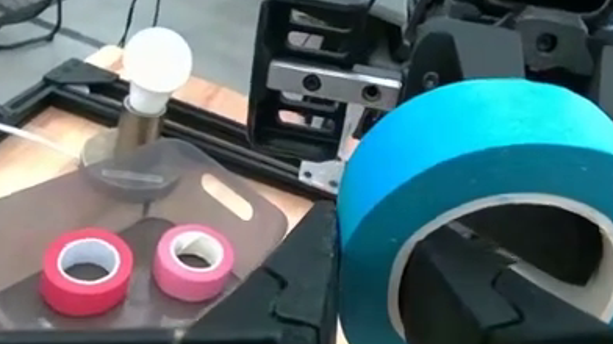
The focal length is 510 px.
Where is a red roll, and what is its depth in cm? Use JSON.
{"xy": [80, 297], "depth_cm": 34.3}
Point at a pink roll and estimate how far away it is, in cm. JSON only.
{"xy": [191, 283], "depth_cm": 38.1}
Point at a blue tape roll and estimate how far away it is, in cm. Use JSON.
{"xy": [490, 143], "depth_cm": 8.0}
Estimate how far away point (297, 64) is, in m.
0.174
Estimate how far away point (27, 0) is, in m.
2.119
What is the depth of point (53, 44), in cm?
232.8
